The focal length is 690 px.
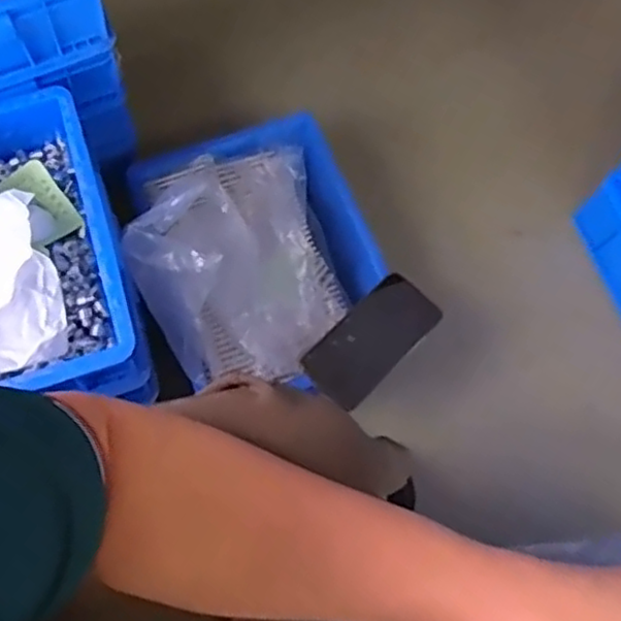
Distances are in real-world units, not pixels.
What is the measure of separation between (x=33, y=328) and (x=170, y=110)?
49.0 cm

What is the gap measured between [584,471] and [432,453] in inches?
7.40

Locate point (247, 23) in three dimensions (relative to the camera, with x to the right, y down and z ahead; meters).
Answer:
(-0.106, -0.481, 1.084)

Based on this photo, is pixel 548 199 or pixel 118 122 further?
pixel 548 199

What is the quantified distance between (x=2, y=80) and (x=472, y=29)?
731 millimetres

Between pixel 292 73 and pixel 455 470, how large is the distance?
2.069 ft

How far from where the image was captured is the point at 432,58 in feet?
3.478

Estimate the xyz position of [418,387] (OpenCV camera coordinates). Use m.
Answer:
(0.147, 0.102, 1.092)

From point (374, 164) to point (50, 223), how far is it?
0.560 metres

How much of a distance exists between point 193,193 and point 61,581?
417 mm

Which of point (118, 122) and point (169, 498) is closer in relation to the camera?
point (169, 498)

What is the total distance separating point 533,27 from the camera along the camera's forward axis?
104.3cm

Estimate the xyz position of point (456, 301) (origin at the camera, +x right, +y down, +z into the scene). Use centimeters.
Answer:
(20.4, -2.4, 108.0)

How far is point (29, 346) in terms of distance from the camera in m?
0.578

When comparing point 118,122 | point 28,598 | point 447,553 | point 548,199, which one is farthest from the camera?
point 548,199

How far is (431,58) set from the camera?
106.1 centimetres

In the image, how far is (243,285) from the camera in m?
0.777

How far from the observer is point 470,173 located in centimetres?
105.5

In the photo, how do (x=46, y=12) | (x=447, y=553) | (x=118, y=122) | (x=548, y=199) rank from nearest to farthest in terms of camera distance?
(x=447, y=553) < (x=46, y=12) < (x=118, y=122) < (x=548, y=199)

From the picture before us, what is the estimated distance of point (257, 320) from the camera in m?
0.785

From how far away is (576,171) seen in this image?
1017 mm

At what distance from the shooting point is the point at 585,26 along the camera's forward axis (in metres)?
1.028
